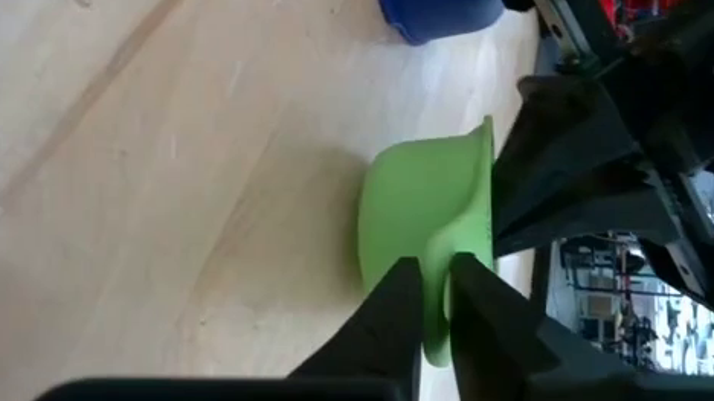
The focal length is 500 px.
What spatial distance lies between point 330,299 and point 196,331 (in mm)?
65

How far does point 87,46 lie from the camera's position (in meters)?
0.10

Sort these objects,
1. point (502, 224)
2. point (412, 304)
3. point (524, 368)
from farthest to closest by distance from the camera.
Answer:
point (502, 224), point (412, 304), point (524, 368)

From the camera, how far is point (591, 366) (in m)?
0.06

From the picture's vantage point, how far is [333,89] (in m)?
0.18

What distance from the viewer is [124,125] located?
109 mm

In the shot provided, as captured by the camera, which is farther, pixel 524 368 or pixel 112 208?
pixel 112 208

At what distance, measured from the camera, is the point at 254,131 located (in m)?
0.15

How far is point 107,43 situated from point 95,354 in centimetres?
6.5

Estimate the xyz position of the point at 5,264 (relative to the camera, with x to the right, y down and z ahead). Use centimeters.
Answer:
(-6.2, 1.1, 8.9)

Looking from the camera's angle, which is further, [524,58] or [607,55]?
[524,58]

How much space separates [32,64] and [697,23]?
0.20 m

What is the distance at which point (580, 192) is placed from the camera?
0.18 meters

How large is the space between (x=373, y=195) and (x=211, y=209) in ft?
0.18

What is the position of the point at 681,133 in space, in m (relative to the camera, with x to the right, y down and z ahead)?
(0.113, -0.023, 0.166)

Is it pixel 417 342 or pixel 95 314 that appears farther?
pixel 95 314

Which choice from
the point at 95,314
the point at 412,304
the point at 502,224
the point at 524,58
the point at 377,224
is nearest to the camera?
the point at 412,304

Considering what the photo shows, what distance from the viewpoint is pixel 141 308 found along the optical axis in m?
0.11

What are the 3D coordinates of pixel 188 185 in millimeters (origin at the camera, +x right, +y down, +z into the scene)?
(-42, -4, 125)

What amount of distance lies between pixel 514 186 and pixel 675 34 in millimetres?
76

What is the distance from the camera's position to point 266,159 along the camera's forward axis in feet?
0.49

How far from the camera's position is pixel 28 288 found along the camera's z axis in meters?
0.09
